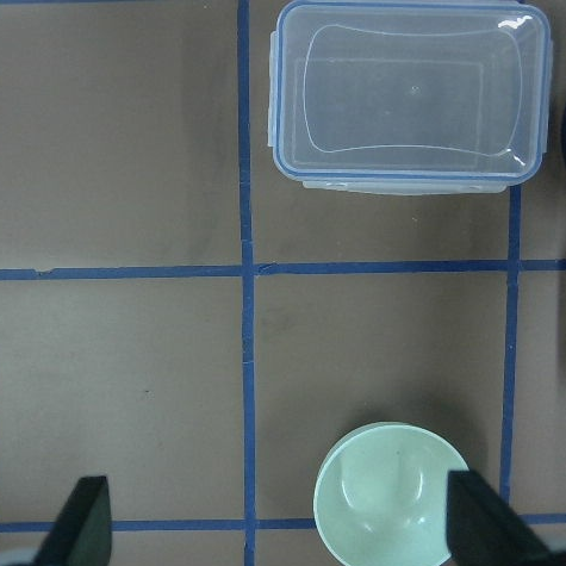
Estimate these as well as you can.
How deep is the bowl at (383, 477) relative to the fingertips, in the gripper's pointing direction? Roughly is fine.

33 cm.

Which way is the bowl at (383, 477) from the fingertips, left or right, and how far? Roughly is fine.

Right 12 cm.

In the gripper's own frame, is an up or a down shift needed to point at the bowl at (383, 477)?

Down.

